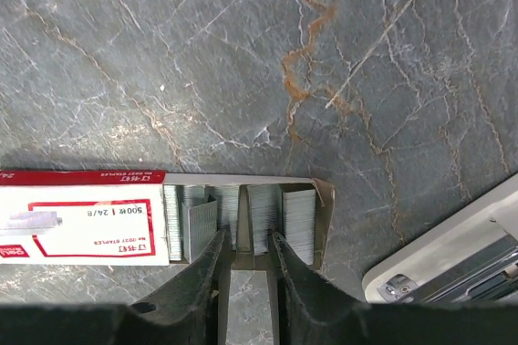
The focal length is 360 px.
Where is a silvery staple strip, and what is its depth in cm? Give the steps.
Location: (198, 219)
Edge pixels: (182, 230), (216, 228)
Apparent span = sqrt((216 - 182)**2 + (230 - 228)**2) = 34 px
Real span ~ 1.3 cm
Distance = focal length * real span / apparent span = 360 * 1.3 / 34 = 13.8 cm
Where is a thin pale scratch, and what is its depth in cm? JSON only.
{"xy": [367, 57], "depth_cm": 11.7}
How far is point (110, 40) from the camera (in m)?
0.115
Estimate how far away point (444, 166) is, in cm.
13.7
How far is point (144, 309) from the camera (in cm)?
7.2
